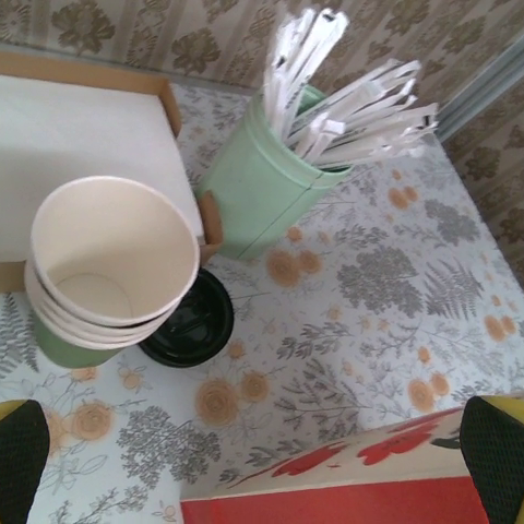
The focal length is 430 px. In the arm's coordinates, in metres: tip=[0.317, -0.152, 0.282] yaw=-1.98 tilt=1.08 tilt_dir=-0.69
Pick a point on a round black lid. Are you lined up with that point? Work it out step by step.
Round black lid: pixel (187, 322)
Going straight down, the gripper lands at: (75, 493)
Offset right in the picture ≈ 0.066 m
Offset up in the picture ≈ 0.135 m
Picture right, in the arm's axes = (cos(yaw), sin(yaw)) = (cos(-1.98), sin(-1.98)) = (-0.398, -0.917)
Picture up, in the arm's axes = (-sin(yaw), cos(yaw)) = (0.917, -0.398)
Move = offset right × picture right + offset up × picture up = 0.066 × (-0.398, -0.917) + 0.135 × (0.917, -0.398) = (0.098, -0.114) m
Target = tip + move = (0.317, -0.152) + (0.098, -0.114) = (0.415, -0.266) m
Distance to move = √(0.098² + (-0.114)²) = 0.150 m
Lined up (within 0.02 m)? 0.150 ≥ 0.02, so no
